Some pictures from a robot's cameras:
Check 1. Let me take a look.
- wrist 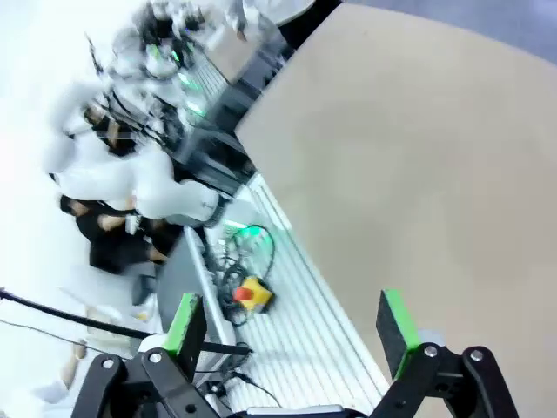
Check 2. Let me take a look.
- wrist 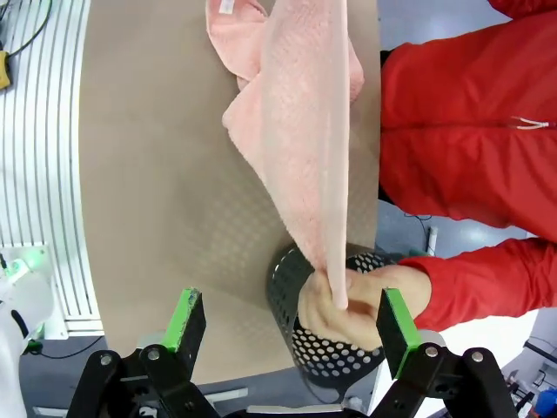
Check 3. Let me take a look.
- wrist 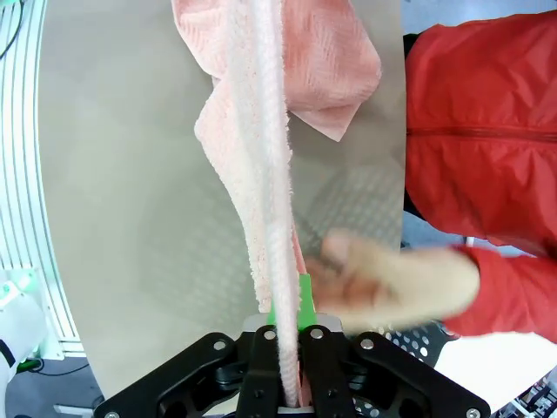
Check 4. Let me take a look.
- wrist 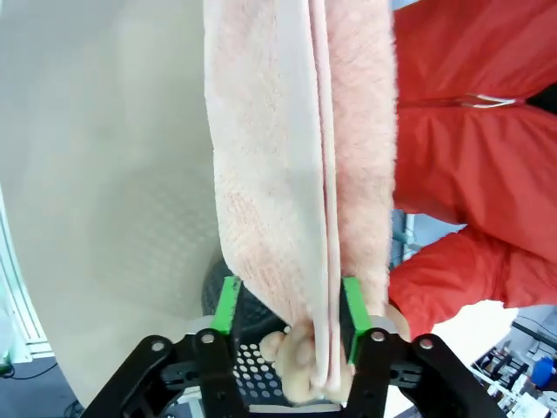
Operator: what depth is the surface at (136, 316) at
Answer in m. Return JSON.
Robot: {"value_m": 0.53}
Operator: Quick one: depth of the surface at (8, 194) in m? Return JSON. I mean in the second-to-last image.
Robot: {"value_m": 0.49}
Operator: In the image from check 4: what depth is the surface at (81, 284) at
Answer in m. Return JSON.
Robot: {"value_m": 0.47}
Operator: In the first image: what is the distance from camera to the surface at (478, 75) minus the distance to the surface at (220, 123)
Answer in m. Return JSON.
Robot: {"value_m": -1.69}
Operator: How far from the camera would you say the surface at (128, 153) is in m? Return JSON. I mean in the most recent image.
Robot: {"value_m": 0.47}
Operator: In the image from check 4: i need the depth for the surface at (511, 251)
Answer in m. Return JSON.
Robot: {"value_m": 0.37}
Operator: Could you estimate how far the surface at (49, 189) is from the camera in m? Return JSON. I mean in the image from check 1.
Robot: {"value_m": 2.72}
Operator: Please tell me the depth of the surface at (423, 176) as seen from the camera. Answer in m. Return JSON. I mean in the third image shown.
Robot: {"value_m": 0.49}
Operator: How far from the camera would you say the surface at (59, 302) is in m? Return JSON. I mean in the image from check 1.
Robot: {"value_m": 2.27}
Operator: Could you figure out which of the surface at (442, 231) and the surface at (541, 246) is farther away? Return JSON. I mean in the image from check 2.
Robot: {"value": "surface at (442, 231)"}
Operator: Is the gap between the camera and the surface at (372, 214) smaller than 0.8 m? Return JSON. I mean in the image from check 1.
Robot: {"value": true}
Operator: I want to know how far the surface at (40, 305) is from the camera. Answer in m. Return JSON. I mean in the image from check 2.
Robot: {"value_m": 0.53}
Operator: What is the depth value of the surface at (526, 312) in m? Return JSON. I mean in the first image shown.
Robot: {"value_m": 0.31}
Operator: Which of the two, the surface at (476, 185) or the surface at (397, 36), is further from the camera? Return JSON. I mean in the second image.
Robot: {"value": "surface at (397, 36)"}
